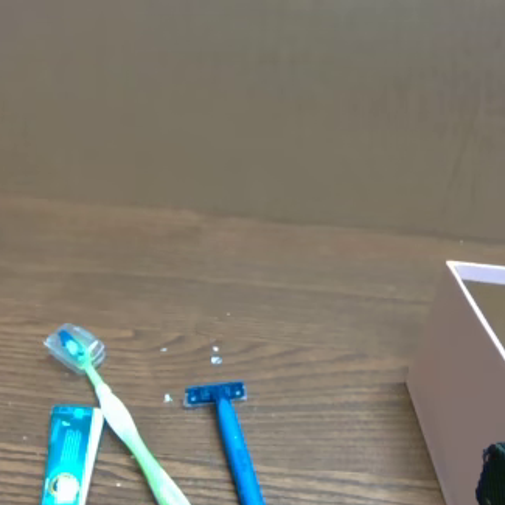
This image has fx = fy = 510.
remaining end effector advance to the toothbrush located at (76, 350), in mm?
About 220 millimetres along the axis.
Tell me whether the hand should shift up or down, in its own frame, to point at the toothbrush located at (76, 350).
For pointing at the toothbrush located at (76, 350), the required vertical shift in the tool frame is down.
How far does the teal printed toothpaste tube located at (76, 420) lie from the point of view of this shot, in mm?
Roughly 303 millimetres.
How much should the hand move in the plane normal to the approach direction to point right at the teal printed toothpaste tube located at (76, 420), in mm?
It's 96 millimetres to the left and 136 millimetres down.
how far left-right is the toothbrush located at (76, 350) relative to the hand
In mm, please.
That's 110 millimetres to the left.
